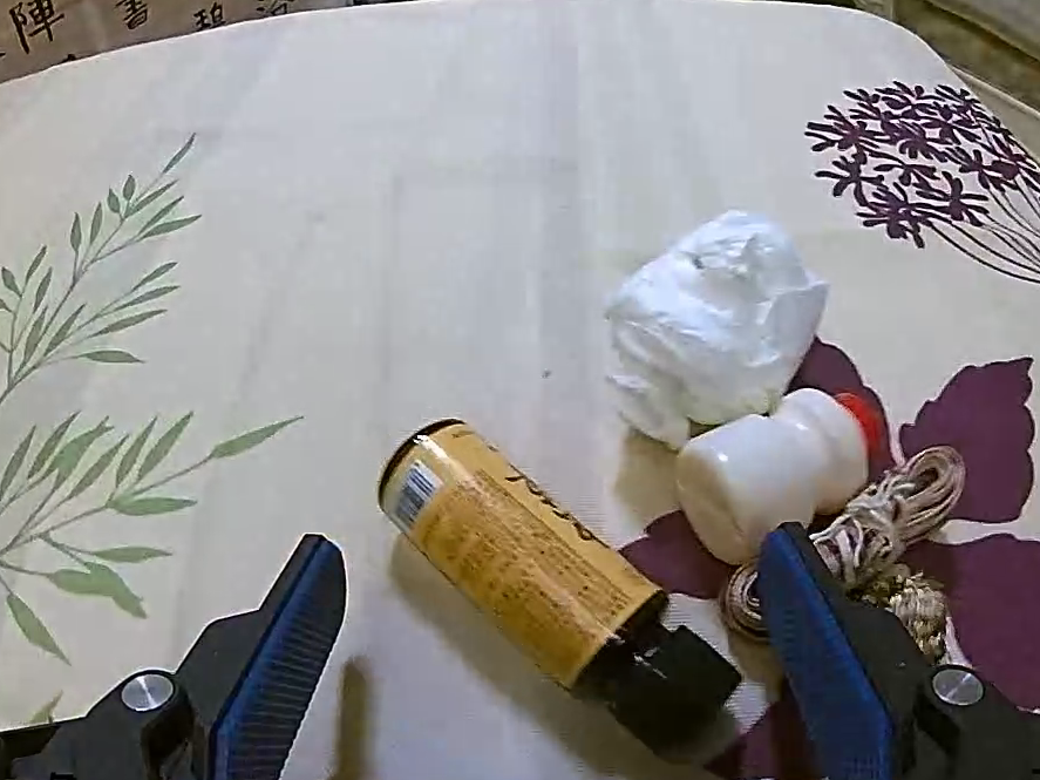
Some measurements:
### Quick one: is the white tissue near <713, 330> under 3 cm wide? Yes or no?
no

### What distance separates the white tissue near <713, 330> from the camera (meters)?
0.134 m

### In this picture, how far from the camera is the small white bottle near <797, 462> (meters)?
0.123 m

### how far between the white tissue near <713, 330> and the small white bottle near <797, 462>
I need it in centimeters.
3.0 cm

